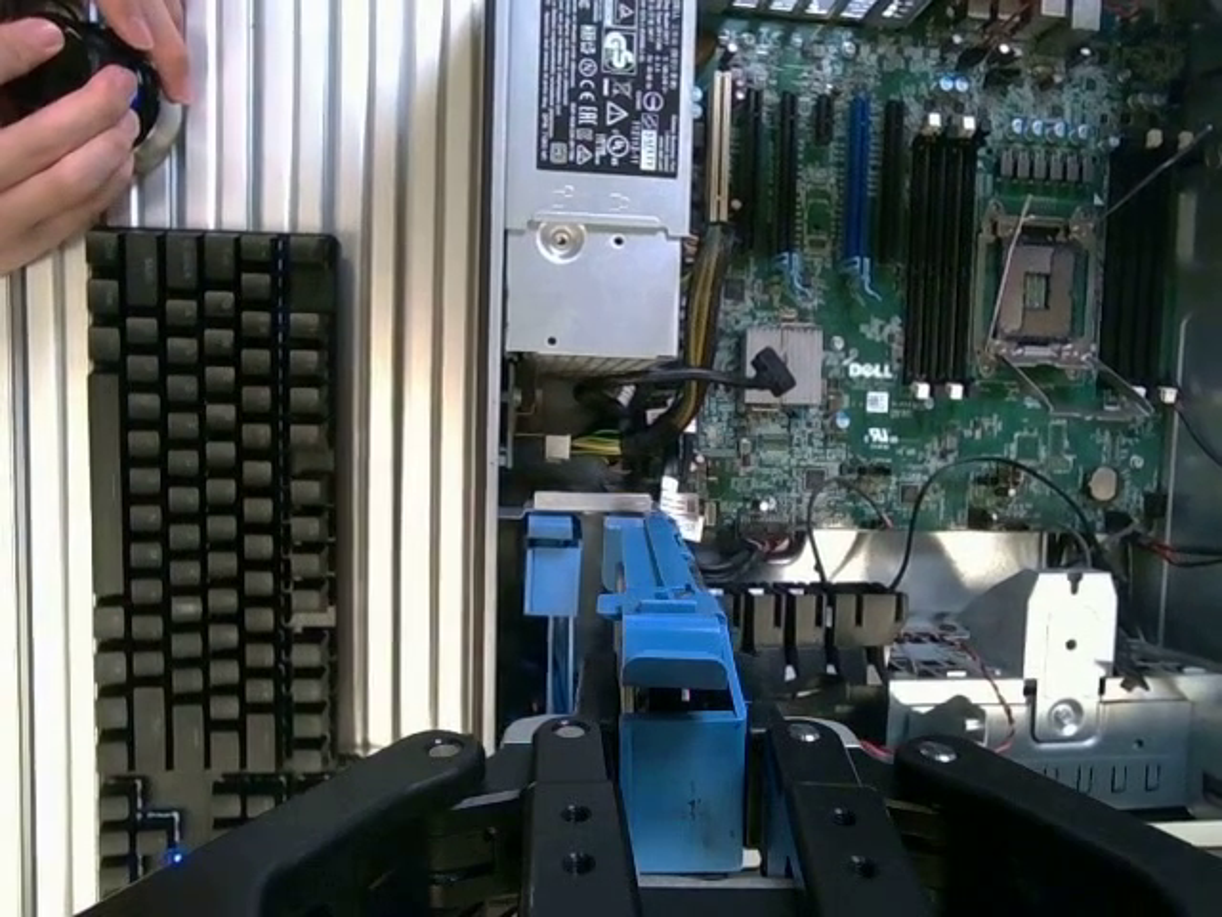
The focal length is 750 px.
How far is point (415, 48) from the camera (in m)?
0.422
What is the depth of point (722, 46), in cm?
41.6
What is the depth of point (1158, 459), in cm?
46.5
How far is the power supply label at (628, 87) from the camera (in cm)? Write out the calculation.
True size ≈ 5.0 cm
Edges: (538, 86), (680, 89)
Size in the image = √((680 - 538)² + (89 - 86)²) = 142 px
Depth = focal length · true size / size in the image = 750 · 5.0 / 142 = 26.4 cm
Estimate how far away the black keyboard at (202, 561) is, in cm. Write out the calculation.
True size ≈ 12.1 cm
Edges: (94, 561), (333, 561)
Size in the image = 333 - 94 = 239 px
Depth = focal length · true size / size in the image = 750 · 12.1 / 239 = 38.0 cm
